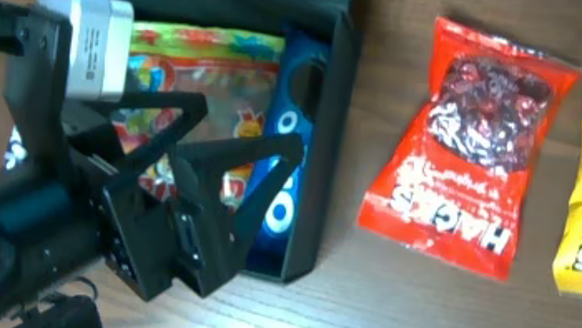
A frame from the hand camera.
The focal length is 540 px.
Question: Is pixel (78, 318) further back in the scene than pixel (291, 57)?
Answer: no

Question: Is pixel (138, 265) further back in the scene than pixel (343, 305)?
Answer: no

Question: Is pixel (67, 82) further back in the scene than pixel (399, 35)?
Answer: no

Question: I want to know how far pixel (198, 120) is from the camera. (Unit: millimetres) Leave out the unit.
Answer: 354

Question: Can you estimate how far pixel (78, 318) is from pixel (291, 57), in millimetres? Leave out the unit.
Answer: 314

